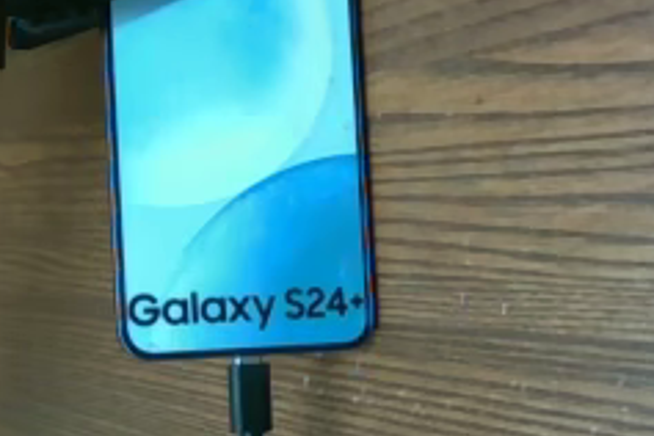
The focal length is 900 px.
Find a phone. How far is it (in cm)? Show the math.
Position in the image: (233, 48)
Opposite edges: (111, 109), (359, 96)
Span in pixels = sqrt((359 - 111)^2 + (109 - 96)^2) = 248 px
Real span: about 7.3 cm
Distance from the camera = focal length * real span / span in pixels = 900 * 7.3 / 248 = 26.5 cm
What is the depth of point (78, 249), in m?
0.380
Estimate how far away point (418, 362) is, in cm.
25.7
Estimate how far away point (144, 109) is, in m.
0.263
